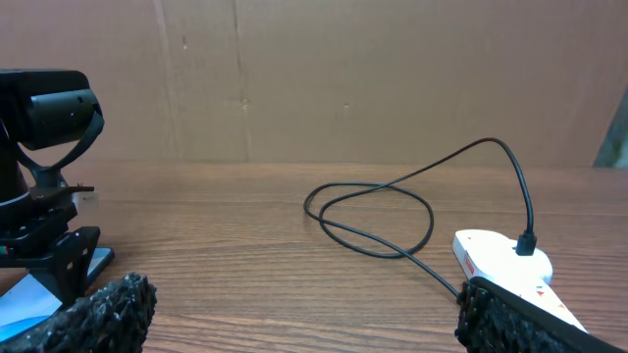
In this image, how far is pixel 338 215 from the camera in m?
0.460

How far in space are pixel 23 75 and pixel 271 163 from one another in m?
0.421

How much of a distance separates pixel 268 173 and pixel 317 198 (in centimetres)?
13.2

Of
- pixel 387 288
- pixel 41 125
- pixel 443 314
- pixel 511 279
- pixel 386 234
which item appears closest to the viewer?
pixel 41 125

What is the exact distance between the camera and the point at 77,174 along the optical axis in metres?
0.614

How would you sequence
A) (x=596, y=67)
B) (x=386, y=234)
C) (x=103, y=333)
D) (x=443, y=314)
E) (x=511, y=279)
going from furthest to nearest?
(x=596, y=67) → (x=386, y=234) → (x=443, y=314) → (x=511, y=279) → (x=103, y=333)

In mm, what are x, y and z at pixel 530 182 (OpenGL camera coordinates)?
(375, -13, -540)

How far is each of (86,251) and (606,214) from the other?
65.7 cm

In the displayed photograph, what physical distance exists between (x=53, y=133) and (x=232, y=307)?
223mm

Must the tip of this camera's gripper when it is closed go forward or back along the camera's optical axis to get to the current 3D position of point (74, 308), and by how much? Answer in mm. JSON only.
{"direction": "back", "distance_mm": 26}

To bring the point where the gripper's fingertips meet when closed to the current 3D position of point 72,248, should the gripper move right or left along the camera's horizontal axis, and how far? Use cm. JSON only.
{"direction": "left", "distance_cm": 21.4}

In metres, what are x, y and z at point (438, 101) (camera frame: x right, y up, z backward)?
(0.229, 0.133, -0.572)

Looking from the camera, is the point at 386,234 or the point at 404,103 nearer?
the point at 386,234

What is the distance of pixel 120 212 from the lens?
48.2 centimetres

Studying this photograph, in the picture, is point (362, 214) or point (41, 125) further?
point (362, 214)

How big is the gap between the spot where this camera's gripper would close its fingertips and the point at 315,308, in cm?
23.7

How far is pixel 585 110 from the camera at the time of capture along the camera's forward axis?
0.558 meters

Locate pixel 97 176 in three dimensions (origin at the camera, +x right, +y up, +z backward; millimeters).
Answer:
(-407, -1, -602)

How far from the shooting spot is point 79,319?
6.6cm

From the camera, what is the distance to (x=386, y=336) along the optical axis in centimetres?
28.2

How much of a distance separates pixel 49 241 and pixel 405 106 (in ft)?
1.758

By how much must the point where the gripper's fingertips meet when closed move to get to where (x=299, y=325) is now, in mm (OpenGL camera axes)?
(-10, -104, -200)

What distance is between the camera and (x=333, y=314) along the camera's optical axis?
0.305 meters

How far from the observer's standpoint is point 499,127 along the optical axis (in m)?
0.583

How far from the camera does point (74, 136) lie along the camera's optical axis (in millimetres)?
286

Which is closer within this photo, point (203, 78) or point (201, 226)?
point (201, 226)

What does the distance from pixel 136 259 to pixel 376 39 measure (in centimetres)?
48.7
